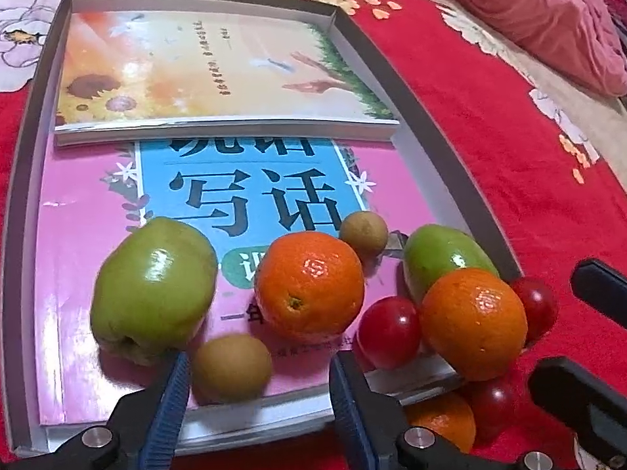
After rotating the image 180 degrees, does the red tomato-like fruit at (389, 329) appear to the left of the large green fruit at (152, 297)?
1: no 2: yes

2

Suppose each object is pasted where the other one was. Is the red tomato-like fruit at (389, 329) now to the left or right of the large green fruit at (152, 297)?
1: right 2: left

2

